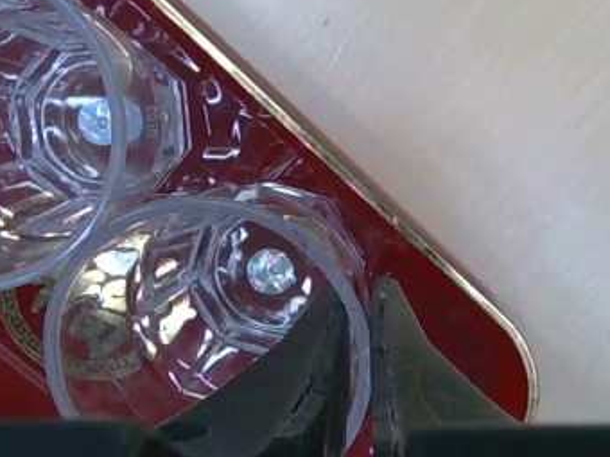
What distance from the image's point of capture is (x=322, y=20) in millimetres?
197

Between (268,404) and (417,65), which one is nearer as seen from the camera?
(268,404)

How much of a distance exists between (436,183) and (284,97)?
0.050 meters

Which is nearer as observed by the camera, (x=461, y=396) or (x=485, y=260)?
(x=461, y=396)

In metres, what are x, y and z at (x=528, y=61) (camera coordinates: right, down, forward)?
(0.062, -0.047, 0.191)

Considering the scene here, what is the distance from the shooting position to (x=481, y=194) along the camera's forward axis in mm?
199

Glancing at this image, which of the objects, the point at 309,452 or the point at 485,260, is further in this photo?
the point at 485,260

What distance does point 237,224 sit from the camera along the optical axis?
19.9 centimetres

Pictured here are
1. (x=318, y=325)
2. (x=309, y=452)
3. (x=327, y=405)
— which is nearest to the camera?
(x=309, y=452)

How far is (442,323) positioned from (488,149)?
2.02 inches

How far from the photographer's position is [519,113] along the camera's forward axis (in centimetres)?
19.3

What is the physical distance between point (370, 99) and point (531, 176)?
0.051m

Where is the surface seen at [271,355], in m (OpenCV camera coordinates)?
(-0.004, 0.018, 0.103)

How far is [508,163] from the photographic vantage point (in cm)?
19.6

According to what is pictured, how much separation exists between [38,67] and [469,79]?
117 mm

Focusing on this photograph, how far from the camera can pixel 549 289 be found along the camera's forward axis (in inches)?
7.88

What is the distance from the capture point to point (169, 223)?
198 mm

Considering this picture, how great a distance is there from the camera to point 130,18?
19.9 cm

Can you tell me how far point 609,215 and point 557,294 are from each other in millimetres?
27

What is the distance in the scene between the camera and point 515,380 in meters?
0.192

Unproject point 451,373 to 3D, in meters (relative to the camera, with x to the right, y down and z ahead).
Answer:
(0.019, 0.019, 0.092)

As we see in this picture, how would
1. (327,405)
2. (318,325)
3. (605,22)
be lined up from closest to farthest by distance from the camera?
1. (327,405)
2. (318,325)
3. (605,22)
